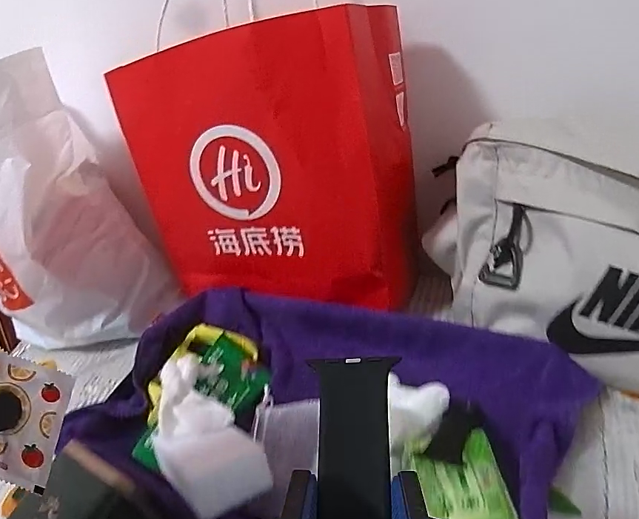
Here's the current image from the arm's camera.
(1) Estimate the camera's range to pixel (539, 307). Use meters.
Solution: I'd estimate 0.300 m.
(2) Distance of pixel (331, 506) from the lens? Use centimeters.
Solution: Roughly 10.9 cm from the viewpoint.
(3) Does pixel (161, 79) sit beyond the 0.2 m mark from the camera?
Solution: yes
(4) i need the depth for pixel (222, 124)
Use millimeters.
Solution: Roughly 343 mm from the viewpoint.
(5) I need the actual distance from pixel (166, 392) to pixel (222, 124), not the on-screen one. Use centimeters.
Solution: Around 20.6 cm.
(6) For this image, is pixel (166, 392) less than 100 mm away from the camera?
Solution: no
